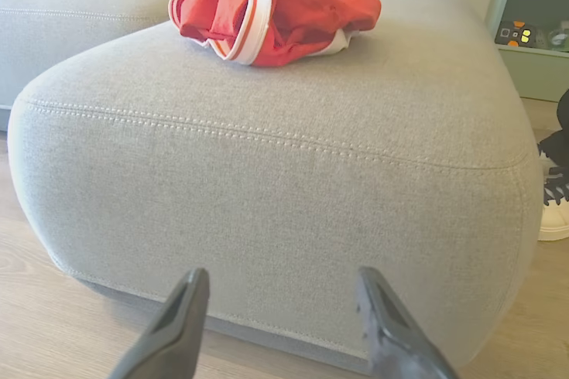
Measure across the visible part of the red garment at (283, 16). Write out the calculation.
Physical span ~ 21.8 cm
Edges: (170, 16), (378, 16)
Span in the image = 378 - 170 = 208 px
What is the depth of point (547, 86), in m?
1.42
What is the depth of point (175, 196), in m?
0.35
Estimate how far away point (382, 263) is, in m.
0.32
